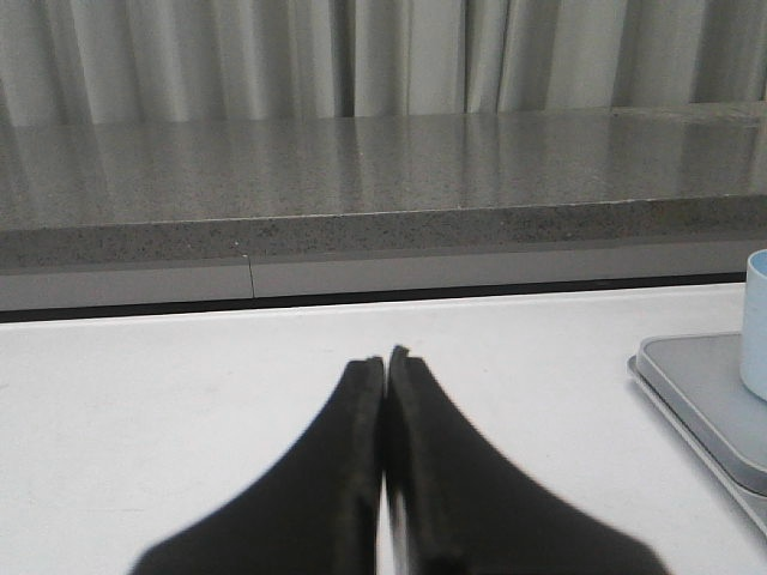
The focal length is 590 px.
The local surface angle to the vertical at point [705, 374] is 89 degrees.
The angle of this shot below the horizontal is 25 degrees.
